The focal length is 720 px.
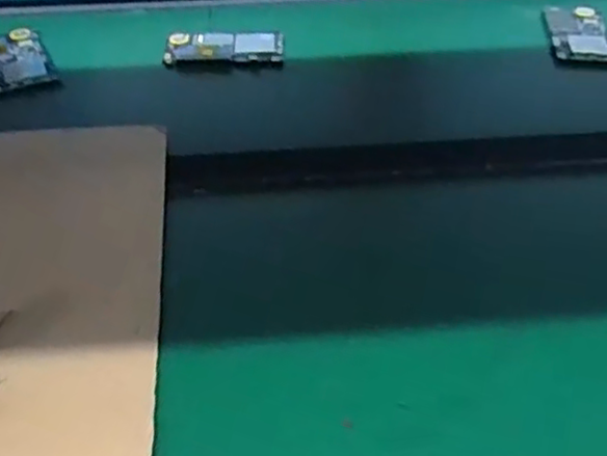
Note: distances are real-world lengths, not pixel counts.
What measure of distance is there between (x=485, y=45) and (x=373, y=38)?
0.397 ft

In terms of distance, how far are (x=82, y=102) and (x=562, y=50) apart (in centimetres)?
49.5

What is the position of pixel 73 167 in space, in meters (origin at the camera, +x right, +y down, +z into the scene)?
(-0.188, -0.049, 0.578)

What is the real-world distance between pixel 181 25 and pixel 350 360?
48.3 centimetres

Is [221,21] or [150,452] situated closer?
[150,452]

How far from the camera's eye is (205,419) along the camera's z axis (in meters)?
0.427

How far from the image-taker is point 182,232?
56.2 centimetres

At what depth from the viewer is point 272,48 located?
0.748m

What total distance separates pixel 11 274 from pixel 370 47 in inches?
17.98

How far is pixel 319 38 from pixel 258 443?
505 mm

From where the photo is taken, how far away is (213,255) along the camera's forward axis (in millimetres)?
564

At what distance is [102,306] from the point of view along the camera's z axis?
0.485 meters

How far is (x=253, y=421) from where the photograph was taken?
43.1 cm

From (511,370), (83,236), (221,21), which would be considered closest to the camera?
(511,370)

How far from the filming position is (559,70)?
2.428 feet

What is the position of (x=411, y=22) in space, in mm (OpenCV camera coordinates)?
(123, -235, 821)

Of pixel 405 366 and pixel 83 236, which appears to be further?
pixel 83 236

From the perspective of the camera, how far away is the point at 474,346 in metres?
0.470

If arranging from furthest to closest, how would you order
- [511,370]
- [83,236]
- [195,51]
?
[195,51]
[83,236]
[511,370]

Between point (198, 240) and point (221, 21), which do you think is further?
point (221, 21)

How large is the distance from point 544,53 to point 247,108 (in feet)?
1.043

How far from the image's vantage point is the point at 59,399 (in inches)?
16.81

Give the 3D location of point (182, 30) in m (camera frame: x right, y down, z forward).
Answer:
(-0.134, -0.218, 0.784)
